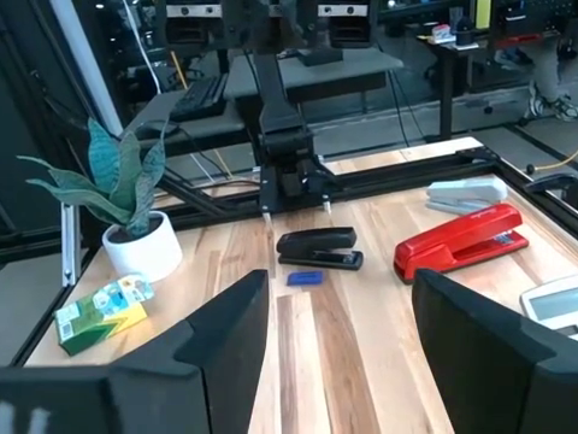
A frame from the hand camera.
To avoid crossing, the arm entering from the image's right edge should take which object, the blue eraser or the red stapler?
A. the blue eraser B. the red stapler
B.

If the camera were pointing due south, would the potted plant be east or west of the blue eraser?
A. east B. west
A.

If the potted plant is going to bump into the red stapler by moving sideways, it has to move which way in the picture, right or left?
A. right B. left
A.

